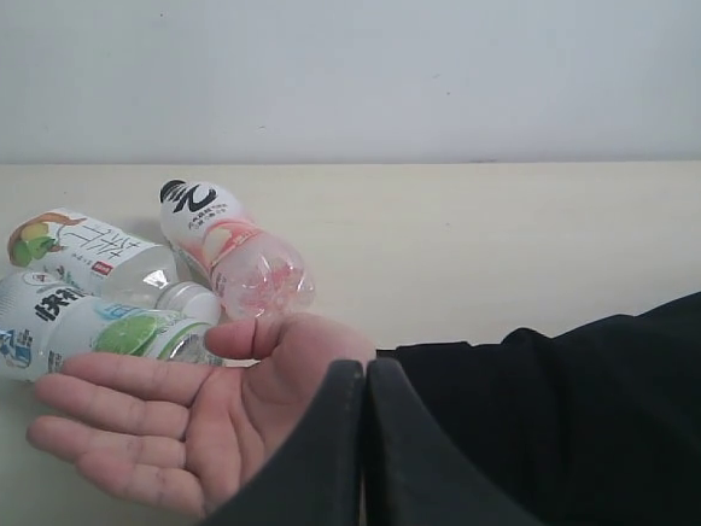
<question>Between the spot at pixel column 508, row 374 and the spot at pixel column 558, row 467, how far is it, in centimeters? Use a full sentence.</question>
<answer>The real-world distance between the spot at pixel column 558, row 467 and the spot at pixel column 508, row 374 is approximately 3.8 centimeters.</answer>
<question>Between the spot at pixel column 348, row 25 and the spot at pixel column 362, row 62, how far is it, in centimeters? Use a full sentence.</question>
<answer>The real-world distance between the spot at pixel column 362, row 62 and the spot at pixel column 348, row 25 is approximately 4.1 centimeters.</answer>
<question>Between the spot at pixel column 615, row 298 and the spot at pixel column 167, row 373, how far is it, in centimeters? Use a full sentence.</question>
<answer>The real-world distance between the spot at pixel column 167, row 373 and the spot at pixel column 615, row 298 is approximately 35.5 centimeters.</answer>
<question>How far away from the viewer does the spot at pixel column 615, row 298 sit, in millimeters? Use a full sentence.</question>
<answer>From the viewpoint of this photo, the spot at pixel column 615, row 298 is 472 millimeters away.</answer>
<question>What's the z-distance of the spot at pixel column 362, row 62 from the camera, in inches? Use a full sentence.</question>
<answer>From the viewpoint of this photo, the spot at pixel column 362, row 62 is 25.2 inches away.</answer>
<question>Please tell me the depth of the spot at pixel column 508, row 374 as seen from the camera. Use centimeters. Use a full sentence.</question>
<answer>The spot at pixel column 508, row 374 has a depth from the camera of 24.2 centimeters.</answer>
